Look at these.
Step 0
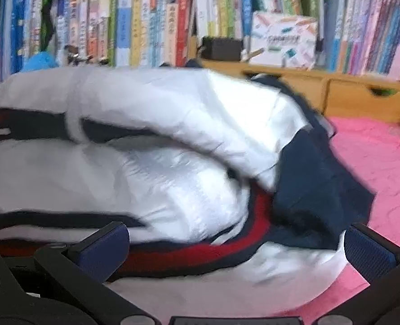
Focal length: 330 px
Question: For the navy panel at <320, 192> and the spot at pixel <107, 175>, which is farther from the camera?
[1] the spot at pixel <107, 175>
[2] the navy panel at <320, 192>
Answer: 1

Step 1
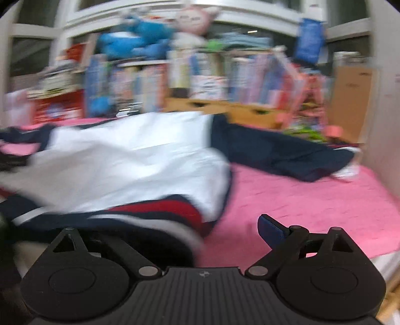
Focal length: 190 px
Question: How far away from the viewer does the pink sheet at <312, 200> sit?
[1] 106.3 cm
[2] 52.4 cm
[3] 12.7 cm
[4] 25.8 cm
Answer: 4

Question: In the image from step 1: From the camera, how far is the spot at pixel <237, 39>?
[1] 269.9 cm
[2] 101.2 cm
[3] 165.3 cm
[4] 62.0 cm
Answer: 4

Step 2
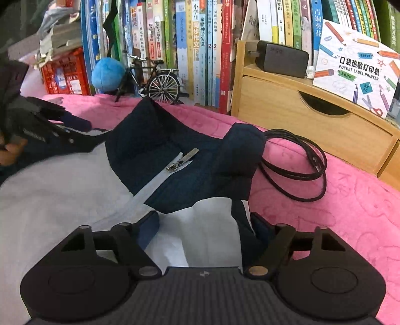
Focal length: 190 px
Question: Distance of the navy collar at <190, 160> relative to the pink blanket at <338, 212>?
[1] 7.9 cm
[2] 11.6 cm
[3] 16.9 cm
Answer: 3

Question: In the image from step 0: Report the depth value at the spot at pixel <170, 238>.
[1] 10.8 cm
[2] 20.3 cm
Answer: 2

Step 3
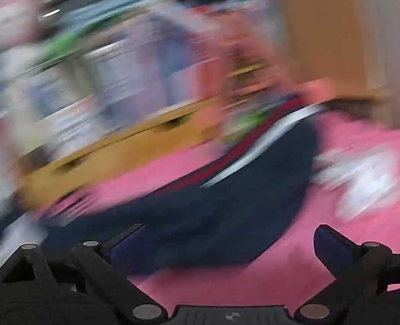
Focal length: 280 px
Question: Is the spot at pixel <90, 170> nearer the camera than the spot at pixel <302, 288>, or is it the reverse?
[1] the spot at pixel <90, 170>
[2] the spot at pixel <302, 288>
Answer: 2

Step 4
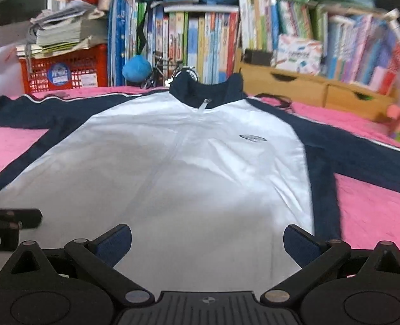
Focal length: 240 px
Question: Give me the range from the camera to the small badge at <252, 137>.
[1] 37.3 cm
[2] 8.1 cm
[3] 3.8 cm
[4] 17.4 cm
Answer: 1

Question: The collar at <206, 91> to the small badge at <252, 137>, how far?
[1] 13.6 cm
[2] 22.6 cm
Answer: 2

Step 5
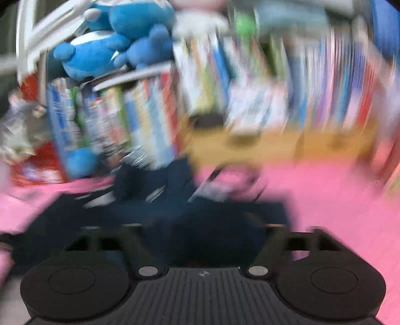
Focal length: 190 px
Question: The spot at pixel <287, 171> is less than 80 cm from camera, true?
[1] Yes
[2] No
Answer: 1

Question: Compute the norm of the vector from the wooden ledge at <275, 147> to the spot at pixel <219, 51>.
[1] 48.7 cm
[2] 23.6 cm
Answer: 2

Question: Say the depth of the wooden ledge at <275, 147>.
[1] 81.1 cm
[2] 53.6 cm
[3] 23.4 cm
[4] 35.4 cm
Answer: 4

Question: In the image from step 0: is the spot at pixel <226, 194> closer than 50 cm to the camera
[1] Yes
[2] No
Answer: 1

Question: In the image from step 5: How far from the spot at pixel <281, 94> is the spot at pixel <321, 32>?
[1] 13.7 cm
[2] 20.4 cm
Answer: 2

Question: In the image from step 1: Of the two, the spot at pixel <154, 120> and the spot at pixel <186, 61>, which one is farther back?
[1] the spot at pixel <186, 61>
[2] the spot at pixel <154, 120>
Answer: 1

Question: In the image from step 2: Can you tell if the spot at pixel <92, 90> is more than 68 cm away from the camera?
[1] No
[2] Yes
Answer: 1

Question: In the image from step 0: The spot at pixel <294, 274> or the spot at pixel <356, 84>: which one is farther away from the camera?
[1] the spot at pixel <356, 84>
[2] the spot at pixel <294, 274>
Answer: 1

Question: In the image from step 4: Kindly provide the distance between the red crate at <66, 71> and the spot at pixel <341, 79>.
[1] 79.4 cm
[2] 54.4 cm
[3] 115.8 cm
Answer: 1

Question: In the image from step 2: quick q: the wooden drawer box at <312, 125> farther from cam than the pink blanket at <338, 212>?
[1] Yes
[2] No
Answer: 1

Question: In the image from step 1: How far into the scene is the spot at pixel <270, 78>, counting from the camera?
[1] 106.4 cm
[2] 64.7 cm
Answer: 2

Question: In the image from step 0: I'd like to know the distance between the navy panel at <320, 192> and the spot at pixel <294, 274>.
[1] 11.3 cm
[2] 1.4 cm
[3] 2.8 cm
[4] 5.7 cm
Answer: 4

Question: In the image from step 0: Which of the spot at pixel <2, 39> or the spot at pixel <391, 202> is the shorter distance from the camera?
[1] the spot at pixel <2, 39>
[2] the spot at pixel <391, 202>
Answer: 2

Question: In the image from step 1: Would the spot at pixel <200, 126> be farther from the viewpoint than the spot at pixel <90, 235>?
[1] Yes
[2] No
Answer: 1

